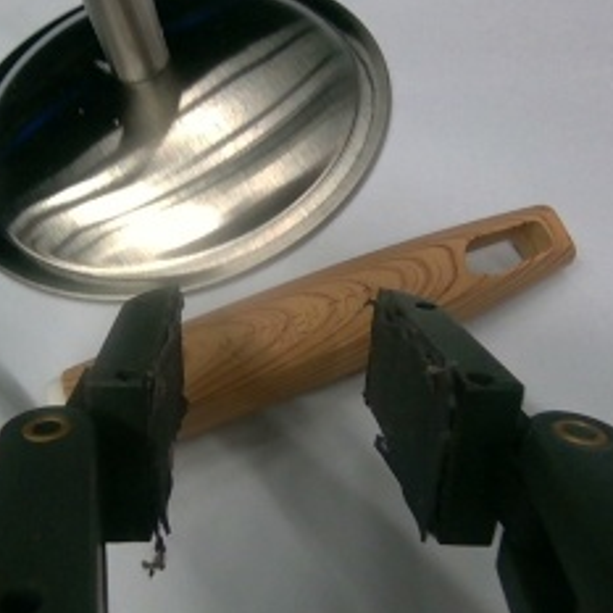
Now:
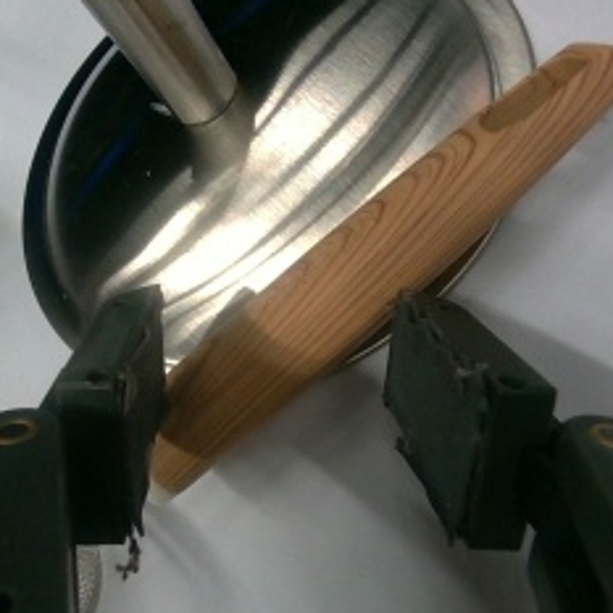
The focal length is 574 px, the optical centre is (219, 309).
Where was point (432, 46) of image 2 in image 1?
[323, 84]
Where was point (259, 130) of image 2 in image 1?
[181, 112]
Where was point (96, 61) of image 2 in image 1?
[54, 32]
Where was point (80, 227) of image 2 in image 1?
[8, 156]
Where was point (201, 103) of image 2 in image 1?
[140, 74]
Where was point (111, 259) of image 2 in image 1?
[31, 185]
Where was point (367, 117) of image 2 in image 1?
[266, 121]
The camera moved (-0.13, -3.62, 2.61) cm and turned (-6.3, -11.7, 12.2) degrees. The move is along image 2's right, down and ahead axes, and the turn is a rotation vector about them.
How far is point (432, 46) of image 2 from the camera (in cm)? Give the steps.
In image 1: (323, 84)
Lens distortion: small
With the camera's turn undone = (323, 84) rotated by (6.3, 11.7, -12.2) degrees = (395, -39)
Disparity in y = -39 − 46 = -85 px
Pixels from centre = -39 − 309 = -348 px
Depth = (focal length × move down − pixels from centre × move ahead) / disparity = (574 × (-3.62) − (-348) × 2.61) / (-85) = (-2077.88 − (-908.28)) / (-85) = -1169.6 / (-85) = 13.8 cm
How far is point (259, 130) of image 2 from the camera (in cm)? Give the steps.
In image 1: (181, 112)
Lens distortion: small
With the camera's turn undone = (181, 112) rotated by (6.3, 11.7, -12.2) degrees = (249, 39)
Disparity in y = 39 − 130 = -91 px
Pixels from centre = 39 − 309 = -270 px
Depth = (focal length × move down − pixels from centre × move ahead) / disparity = (574 × (-3.62) − (-270) × 2.61) / (-91) = (-2077.88 − (-704.7)) / (-91) = -1373.18 / (-91) = 15.1 cm
